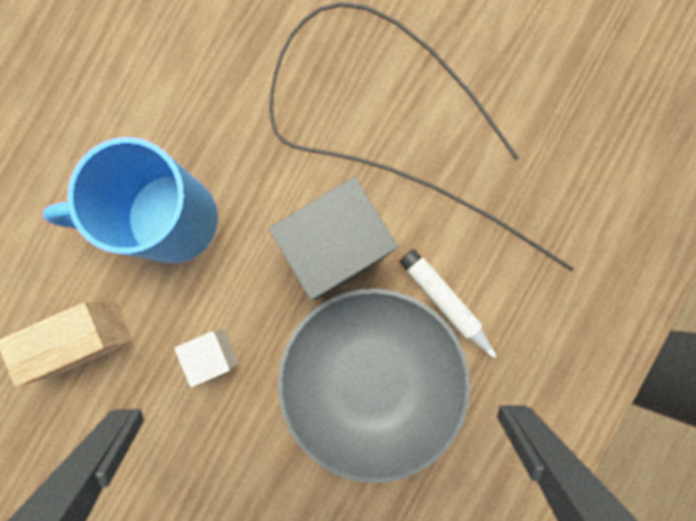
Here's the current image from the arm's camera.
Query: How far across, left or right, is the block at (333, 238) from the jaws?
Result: 8 mm to the right.
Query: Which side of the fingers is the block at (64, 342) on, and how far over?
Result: 194 mm to the left.
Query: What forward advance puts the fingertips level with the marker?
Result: ~188 mm.
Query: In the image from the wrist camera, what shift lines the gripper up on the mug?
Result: 159 mm to the left / 3 mm up.
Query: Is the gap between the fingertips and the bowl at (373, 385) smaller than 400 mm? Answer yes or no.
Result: Yes.
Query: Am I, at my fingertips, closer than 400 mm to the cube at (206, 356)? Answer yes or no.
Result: Yes.
